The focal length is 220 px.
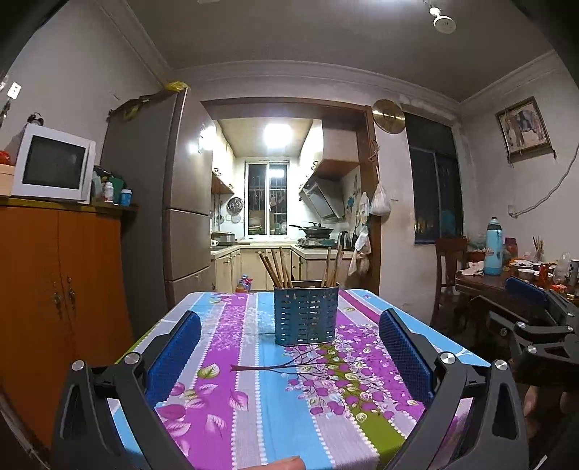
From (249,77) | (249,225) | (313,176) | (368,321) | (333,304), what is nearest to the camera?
(333,304)

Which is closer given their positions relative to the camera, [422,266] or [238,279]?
[422,266]

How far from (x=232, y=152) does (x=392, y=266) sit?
2896 mm

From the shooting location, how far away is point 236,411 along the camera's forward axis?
0.841ft

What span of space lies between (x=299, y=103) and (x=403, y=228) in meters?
1.355

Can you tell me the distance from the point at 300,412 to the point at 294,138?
3202mm

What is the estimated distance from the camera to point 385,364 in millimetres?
371

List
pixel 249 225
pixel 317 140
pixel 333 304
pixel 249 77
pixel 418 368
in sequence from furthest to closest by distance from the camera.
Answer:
pixel 249 225
pixel 317 140
pixel 249 77
pixel 333 304
pixel 418 368

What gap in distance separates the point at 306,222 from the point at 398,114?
240.5 cm

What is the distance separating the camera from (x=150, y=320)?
951mm

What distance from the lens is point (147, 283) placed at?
0.945m

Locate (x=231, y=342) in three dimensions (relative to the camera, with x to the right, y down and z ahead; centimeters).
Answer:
(-13.6, 22.7, 47.9)

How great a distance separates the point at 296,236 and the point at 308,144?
1649mm

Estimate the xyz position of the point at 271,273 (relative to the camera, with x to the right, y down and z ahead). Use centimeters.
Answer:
(-3.8, 6.3, 50.3)

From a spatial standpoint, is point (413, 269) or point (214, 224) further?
point (214, 224)

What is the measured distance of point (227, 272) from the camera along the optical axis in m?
2.379

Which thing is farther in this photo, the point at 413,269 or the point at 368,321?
the point at 413,269

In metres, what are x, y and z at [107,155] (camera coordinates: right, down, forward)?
(-1.092, -0.547, 0.928)

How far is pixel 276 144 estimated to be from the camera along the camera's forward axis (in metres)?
3.147

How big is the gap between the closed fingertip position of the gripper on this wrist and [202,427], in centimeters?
25.7

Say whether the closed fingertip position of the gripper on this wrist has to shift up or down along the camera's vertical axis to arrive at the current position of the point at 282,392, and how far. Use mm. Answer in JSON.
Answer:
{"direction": "down", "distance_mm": 206}

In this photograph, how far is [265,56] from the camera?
139.4 cm

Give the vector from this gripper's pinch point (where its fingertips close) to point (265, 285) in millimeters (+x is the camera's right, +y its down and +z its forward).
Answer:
(-353, 576, 3268)

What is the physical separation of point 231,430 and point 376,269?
169.4 centimetres

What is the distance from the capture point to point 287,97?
1567mm

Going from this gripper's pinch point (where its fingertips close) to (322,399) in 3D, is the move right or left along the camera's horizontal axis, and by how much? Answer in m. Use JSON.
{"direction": "right", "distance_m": 0.054}

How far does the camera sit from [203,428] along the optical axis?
0.210 metres
